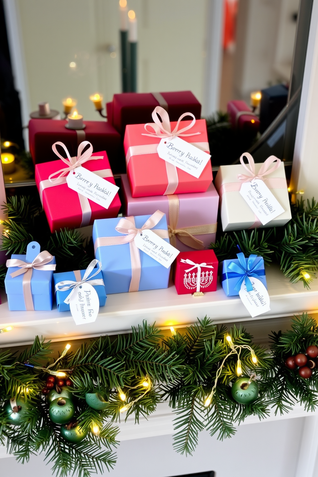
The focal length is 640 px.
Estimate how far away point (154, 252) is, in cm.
95.5
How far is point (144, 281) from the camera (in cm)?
98.1
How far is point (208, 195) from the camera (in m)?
1.012
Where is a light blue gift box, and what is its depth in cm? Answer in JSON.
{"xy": [123, 260], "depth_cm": 95.4}
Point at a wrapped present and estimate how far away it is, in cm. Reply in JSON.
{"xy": [179, 215], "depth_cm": 101.7}
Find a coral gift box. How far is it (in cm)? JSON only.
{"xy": [158, 168], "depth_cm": 99.1}
